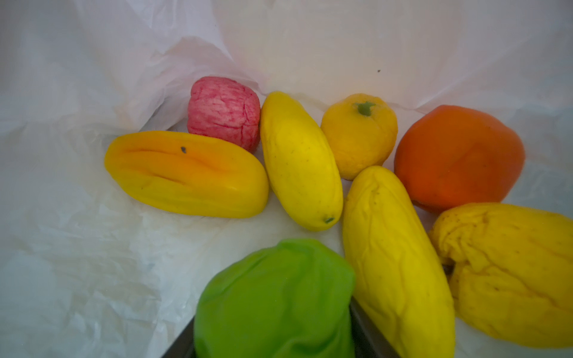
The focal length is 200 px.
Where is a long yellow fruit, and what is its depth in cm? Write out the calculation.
Location: (192, 174)
Opposite edges: (104, 162), (268, 185)
Span in the image = sqrt((268 - 104)**2 + (185 - 162)**2) = 166 px
True span ~ 11.8 cm
Distance = focal length * true span / span in the image = 200 * 11.8 / 166 = 14.2 cm
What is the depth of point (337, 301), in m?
0.070
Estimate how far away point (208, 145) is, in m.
0.146
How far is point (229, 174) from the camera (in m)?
0.140
